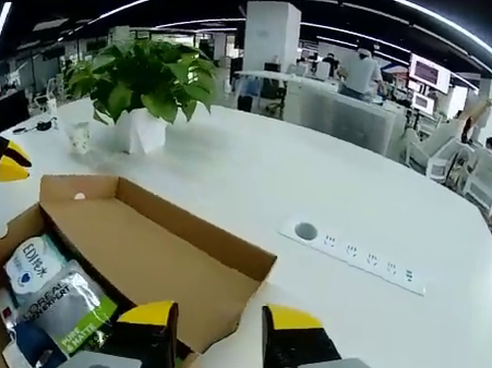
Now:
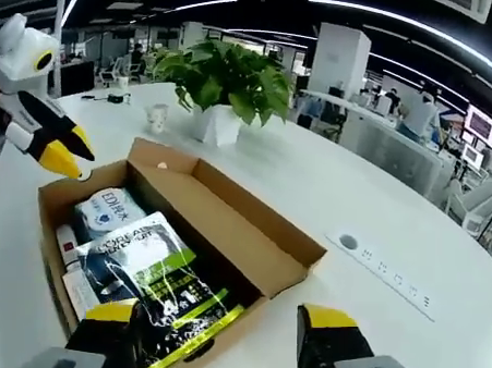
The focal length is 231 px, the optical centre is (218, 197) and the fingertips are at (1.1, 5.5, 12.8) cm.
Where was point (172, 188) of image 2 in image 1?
[90, 224]
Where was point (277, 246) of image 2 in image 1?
[219, 262]
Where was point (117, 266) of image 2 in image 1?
[43, 333]
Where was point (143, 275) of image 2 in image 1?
[68, 340]
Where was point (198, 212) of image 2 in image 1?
[122, 244]
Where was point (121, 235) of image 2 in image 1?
[42, 296]
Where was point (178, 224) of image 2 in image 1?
[94, 271]
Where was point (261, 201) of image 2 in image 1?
[192, 215]
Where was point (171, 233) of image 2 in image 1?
[88, 284]
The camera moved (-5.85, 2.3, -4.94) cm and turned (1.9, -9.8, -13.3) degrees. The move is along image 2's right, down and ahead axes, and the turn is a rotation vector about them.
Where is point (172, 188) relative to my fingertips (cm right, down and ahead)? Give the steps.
In image 1: (90, 224)
Lens distortion: too large to triangulate
Estimated depth ≈ 33.2 cm
Right of the camera = (x - centre x) * depth / focal length = (172 - 218) * 33.2 / 231 = -6.6 cm
Down from the camera = (y - centre y) * depth / focal length = (188 - 197) * 33.2 / 231 = -1.3 cm
From the fingertips = (right, down, depth) - fingertips = (-6.6, -1.3, 33.2) - (1.1, 5.5, 12.8) = (-7.7, -6.8, 20.4) cm
Between the fingers? no
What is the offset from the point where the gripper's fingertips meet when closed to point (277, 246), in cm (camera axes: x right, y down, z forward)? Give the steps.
In image 1: (219, 262)
Lens distortion: too large to triangulate
Estimated depth ≈ 33.8 cm
Right of the camera ≈ 8.9 cm
Down from the camera ≈ 7.6 cm
From the fingertips = (right, down, depth) - fingertips = (8.9, 7.6, 33.8) - (1.1, 5.5, 12.8) = (7.8, 2.1, 21.0) cm
Between the fingers? no
